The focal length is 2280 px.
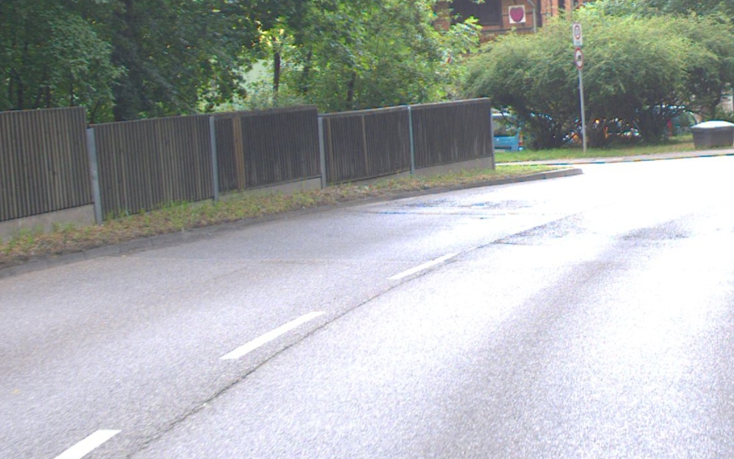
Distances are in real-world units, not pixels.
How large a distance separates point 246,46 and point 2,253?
37.0 feet

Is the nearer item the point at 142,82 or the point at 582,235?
the point at 582,235

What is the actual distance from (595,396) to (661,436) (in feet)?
4.28

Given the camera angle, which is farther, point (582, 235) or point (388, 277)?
point (582, 235)

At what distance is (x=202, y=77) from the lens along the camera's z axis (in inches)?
1179

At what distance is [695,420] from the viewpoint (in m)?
11.3

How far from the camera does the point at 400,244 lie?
23.9 meters

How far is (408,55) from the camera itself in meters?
43.3

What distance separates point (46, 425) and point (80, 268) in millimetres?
9850

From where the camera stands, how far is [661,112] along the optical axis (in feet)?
215

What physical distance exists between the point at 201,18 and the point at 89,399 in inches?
690

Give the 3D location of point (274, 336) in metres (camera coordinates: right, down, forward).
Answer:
(-0.61, 0.70, 15.18)

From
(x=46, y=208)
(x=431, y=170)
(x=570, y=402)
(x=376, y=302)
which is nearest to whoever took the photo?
(x=570, y=402)

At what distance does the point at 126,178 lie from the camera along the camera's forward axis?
79.0 feet

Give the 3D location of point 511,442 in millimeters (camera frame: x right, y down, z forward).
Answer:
(663, 972, 10486)

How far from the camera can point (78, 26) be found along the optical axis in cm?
2451

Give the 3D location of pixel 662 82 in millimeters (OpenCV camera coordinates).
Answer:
(7814, -3842, 60011)

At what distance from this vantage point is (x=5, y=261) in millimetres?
19947

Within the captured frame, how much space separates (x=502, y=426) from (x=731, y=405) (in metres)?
1.48

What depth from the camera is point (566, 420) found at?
36.8ft

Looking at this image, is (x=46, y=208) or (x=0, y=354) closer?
(x=0, y=354)

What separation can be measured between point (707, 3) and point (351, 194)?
130 feet

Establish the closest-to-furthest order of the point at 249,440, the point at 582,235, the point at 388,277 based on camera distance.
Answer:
the point at 249,440 → the point at 388,277 → the point at 582,235
